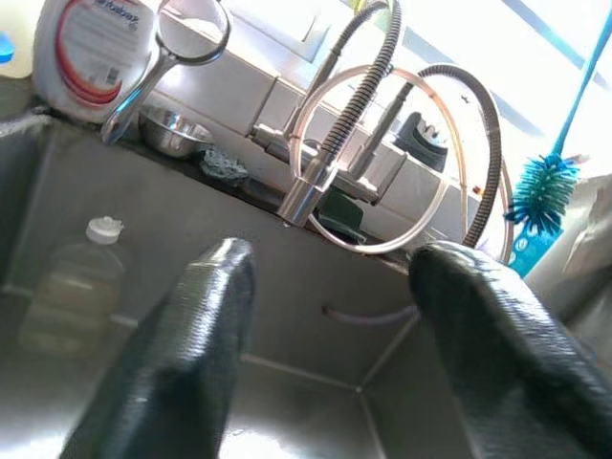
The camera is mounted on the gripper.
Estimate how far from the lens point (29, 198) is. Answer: It's about 39.3 centimetres away.
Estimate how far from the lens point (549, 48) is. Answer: It's about 53.7 centimetres away.
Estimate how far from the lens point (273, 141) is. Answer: It's about 44.4 centimetres away.
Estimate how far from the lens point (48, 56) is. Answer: It's about 35.4 centimetres away.
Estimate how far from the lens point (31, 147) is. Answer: It's about 35.0 centimetres away.
